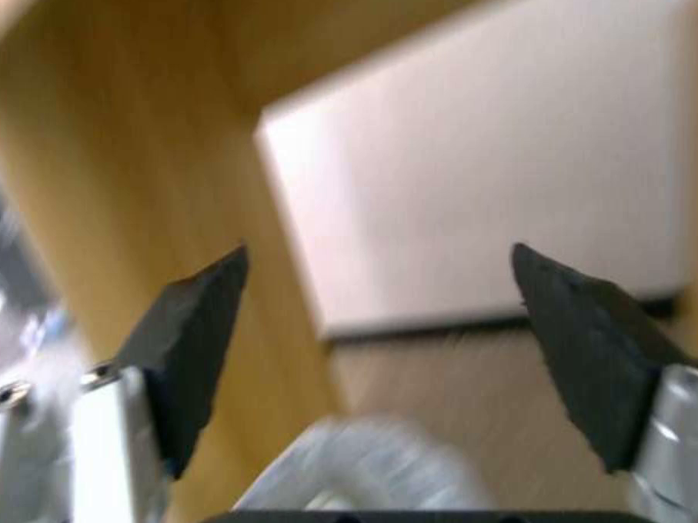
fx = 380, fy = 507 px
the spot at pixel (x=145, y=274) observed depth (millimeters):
410
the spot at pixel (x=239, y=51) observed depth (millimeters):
506
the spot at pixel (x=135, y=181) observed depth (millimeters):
401
